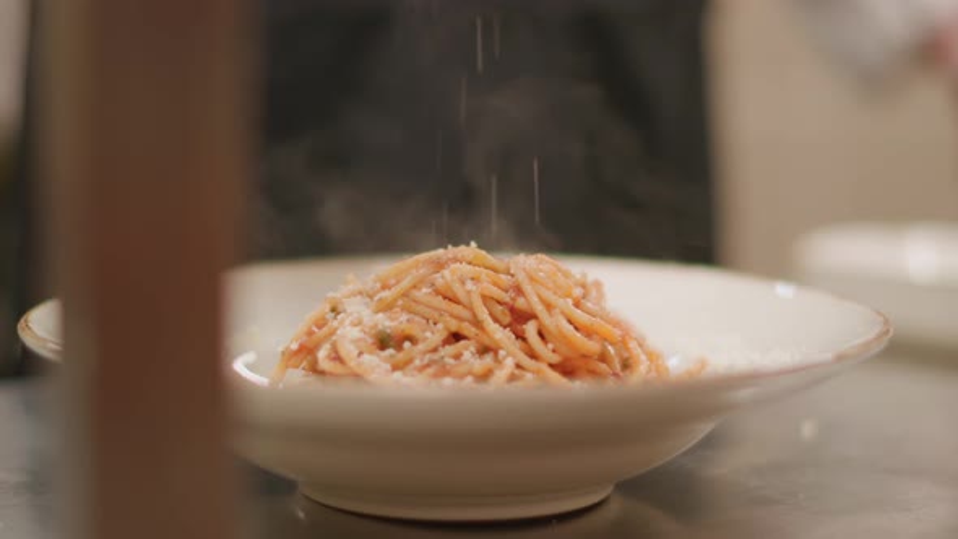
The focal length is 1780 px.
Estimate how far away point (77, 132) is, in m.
0.366
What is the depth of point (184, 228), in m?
0.369
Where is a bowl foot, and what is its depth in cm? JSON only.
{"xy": [457, 504], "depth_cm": 58.2}
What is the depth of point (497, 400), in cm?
50.4
